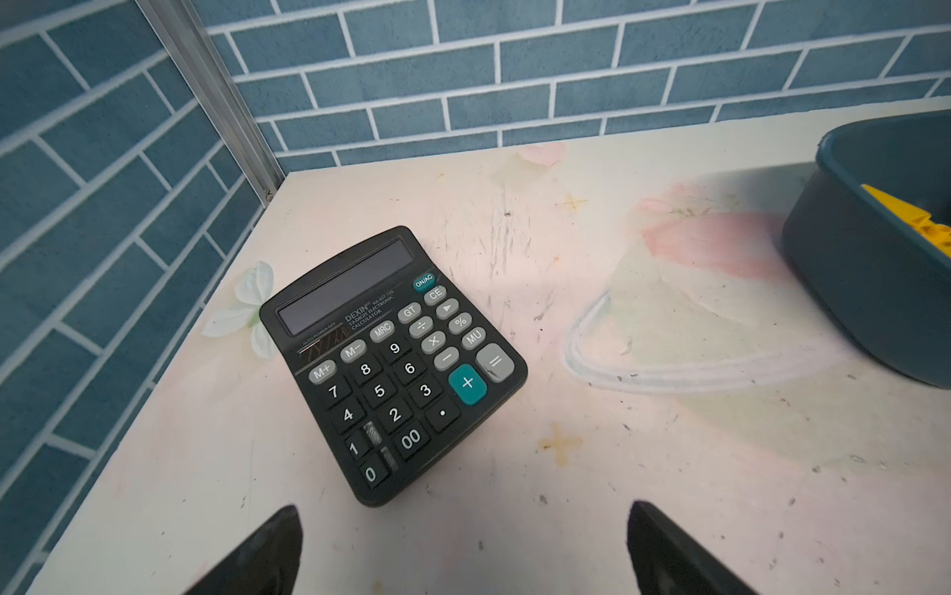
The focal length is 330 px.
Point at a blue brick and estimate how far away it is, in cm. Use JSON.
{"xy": [582, 50], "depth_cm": 35.0}
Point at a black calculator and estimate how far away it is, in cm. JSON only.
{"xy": [404, 366], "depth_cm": 20.2}
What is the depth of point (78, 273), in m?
0.261
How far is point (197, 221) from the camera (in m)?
0.365
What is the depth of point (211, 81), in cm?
35.9
